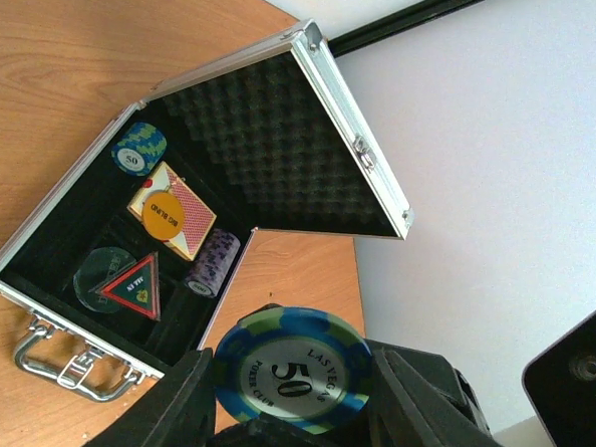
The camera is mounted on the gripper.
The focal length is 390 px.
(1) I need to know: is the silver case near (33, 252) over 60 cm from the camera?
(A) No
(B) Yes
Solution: A
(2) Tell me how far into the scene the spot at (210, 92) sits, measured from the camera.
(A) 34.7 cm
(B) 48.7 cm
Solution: A
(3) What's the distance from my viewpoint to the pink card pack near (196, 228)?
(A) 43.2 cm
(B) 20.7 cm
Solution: A
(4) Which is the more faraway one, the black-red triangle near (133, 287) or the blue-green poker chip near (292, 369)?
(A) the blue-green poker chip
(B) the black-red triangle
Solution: B
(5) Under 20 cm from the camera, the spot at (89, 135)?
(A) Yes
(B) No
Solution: B
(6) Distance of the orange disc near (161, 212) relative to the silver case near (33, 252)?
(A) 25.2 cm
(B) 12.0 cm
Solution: B
